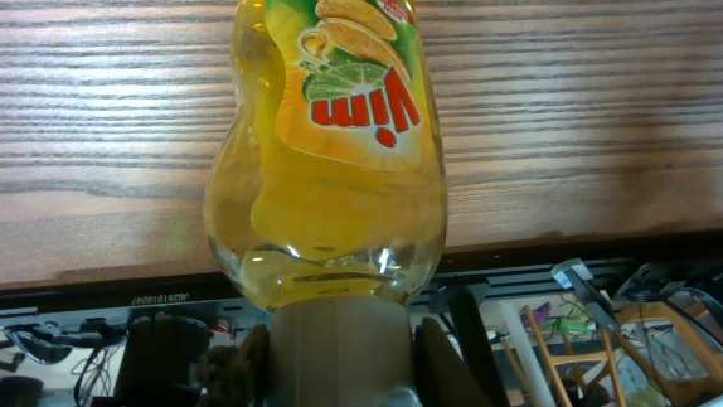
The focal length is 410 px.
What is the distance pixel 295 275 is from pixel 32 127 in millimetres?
221

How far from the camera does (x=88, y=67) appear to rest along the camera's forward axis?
193mm

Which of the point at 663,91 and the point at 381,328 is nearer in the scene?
the point at 381,328

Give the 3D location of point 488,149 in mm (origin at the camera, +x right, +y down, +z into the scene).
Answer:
(81, -35, 265)

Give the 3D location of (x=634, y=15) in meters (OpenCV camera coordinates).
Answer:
(0.137, -0.094, 0.207)

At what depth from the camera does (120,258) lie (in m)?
0.311

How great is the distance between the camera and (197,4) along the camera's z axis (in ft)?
0.585

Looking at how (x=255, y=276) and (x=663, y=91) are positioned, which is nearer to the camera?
(x=255, y=276)

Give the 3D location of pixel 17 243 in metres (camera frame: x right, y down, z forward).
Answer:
(-0.249, 0.029, 0.285)

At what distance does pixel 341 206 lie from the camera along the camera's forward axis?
81 mm

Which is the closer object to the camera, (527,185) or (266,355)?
(266,355)

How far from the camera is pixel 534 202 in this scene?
311mm

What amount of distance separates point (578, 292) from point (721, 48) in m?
0.222

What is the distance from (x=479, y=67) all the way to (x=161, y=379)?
285 mm

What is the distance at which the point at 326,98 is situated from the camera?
0.092 meters

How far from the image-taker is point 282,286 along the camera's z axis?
82 millimetres

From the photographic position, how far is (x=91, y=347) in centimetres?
33.5

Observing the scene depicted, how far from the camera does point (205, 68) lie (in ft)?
0.660

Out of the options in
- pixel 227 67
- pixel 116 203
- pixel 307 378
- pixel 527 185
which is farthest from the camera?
pixel 527 185

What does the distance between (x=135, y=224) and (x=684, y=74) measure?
14.17 inches

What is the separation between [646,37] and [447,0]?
0.371 ft

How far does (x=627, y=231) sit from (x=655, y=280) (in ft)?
0.180

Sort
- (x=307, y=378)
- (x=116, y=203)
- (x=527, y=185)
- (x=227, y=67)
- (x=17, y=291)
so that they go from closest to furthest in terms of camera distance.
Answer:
(x=307, y=378)
(x=227, y=67)
(x=116, y=203)
(x=527, y=185)
(x=17, y=291)
